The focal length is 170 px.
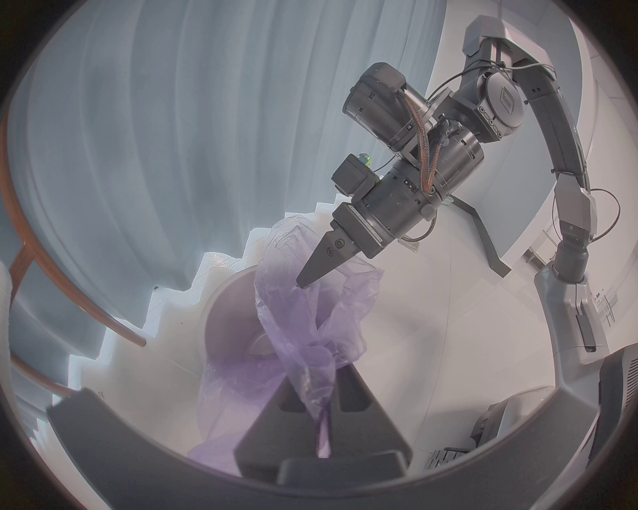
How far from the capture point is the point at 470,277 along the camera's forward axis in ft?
2.492

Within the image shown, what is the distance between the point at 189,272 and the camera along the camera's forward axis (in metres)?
0.410

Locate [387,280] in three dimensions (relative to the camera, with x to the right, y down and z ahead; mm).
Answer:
(269, 101, 643)

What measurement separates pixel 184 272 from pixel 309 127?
0.598 meters

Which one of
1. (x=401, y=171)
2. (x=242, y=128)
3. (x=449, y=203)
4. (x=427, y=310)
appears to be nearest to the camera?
(x=401, y=171)

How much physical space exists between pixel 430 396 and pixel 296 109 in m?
0.910

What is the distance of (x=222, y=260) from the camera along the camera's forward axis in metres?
0.556

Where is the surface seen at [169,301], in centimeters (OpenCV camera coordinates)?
(-45.0, 14.1, 41.1)

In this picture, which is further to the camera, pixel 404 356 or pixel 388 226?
pixel 404 356

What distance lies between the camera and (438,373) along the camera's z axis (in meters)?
0.395

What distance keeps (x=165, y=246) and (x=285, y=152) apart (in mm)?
430

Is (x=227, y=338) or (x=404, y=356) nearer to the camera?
(x=227, y=338)

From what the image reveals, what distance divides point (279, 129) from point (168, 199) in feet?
1.184

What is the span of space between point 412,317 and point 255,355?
502 mm

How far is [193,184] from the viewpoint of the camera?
0.362 m

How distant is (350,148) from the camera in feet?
2.476

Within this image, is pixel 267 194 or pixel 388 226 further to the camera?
pixel 267 194

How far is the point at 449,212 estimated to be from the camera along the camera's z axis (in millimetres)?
1443

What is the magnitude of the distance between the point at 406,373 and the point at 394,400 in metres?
0.083

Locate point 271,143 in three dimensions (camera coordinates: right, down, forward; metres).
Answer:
(-0.144, -0.340, 0.462)

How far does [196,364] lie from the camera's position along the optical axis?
0.323 metres

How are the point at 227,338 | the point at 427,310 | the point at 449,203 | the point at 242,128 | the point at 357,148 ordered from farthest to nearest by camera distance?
1. the point at 449,203
2. the point at 357,148
3. the point at 427,310
4. the point at 242,128
5. the point at 227,338

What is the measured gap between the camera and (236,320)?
0.294 m
